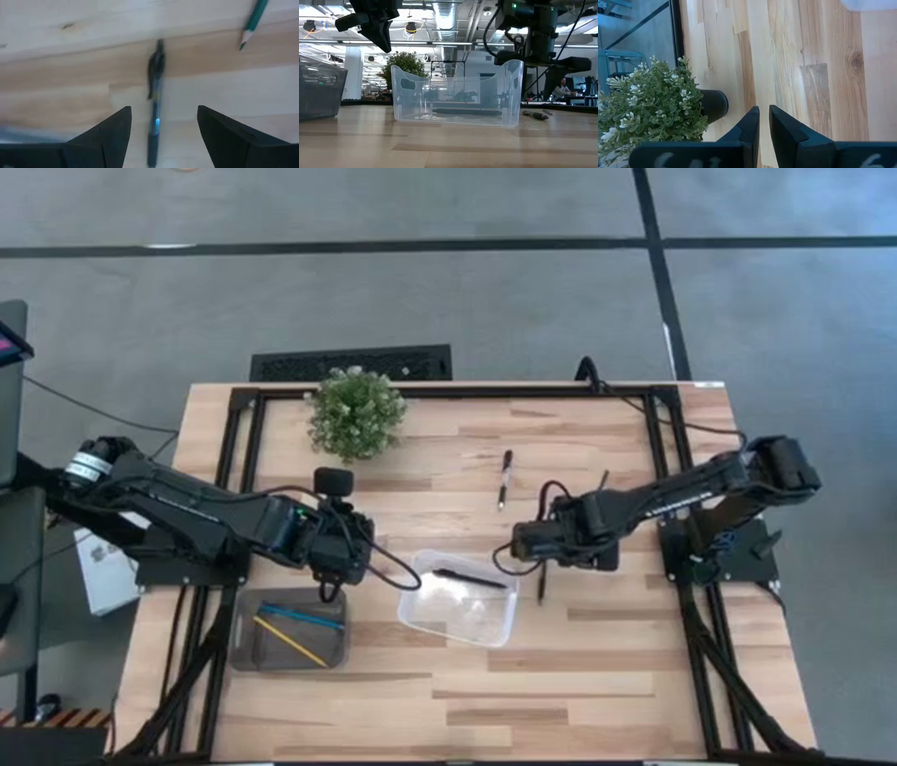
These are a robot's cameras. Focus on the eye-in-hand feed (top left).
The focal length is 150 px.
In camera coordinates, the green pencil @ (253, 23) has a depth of 11.7 cm.
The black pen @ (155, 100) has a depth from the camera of 14.6 cm.
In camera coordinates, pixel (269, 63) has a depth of 12.5 cm.
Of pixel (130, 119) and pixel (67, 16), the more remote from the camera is pixel (67, 16).
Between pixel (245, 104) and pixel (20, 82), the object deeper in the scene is pixel (20, 82).
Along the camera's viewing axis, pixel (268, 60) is 12.5 cm out.
